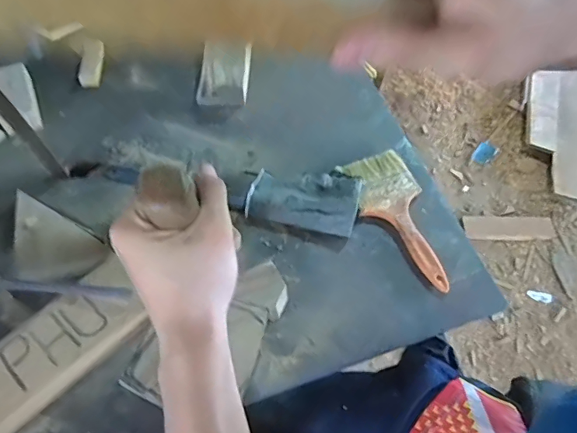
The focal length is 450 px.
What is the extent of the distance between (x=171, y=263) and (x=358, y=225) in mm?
300

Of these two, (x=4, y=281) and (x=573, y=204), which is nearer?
(x=4, y=281)

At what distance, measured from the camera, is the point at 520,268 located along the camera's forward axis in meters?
1.375

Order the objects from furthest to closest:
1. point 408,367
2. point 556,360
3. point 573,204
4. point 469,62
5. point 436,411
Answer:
point 573,204, point 556,360, point 408,367, point 436,411, point 469,62

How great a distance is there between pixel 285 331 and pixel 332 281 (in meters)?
0.078

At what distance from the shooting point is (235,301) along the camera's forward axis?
0.458 metres

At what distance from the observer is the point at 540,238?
143.7cm

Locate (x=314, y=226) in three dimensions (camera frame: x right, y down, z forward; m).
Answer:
(0.030, 0.011, 0.526)

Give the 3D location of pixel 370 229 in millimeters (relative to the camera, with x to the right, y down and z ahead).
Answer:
(97, 16, 539)

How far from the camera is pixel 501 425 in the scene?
1.356ft

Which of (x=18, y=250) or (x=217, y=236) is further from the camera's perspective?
(x=18, y=250)

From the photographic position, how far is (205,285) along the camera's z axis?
0.950 feet

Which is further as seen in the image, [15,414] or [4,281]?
[4,281]

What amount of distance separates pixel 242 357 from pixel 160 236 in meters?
0.206

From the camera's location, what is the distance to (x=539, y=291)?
4.379 ft

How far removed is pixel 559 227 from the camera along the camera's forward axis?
1.464 meters

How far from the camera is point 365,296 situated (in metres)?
0.500

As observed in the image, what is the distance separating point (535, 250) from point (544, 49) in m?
1.373

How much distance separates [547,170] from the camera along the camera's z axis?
5.215ft

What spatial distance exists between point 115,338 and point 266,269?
0.162 m

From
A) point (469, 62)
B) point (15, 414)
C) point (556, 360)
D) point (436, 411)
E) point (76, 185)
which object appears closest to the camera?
point (469, 62)

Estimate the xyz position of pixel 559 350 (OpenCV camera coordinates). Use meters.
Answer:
(0.751, 0.372, 1.256)

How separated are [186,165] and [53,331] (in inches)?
9.55
